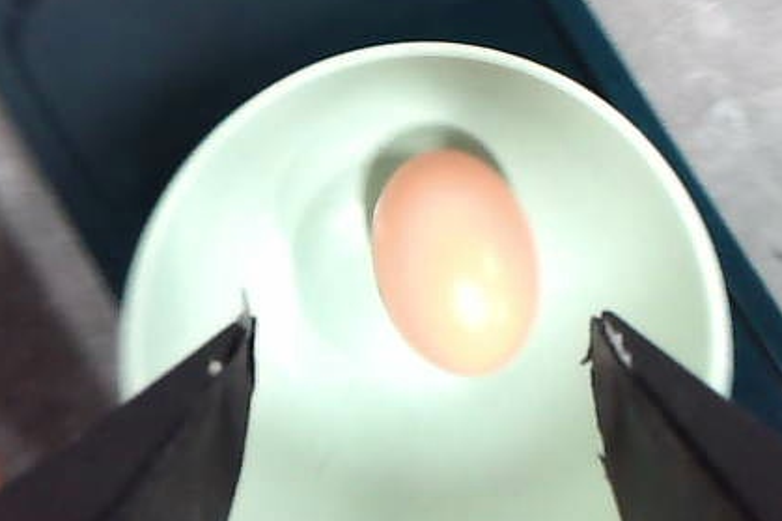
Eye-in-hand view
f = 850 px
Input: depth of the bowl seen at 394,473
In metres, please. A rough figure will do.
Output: I'd estimate 0.24 m.
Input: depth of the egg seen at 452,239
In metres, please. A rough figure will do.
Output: I'd estimate 0.24 m.
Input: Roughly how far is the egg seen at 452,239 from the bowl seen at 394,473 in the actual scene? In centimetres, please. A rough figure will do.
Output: Just about 7 cm.
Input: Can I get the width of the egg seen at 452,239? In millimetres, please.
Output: It's about 46 mm across.
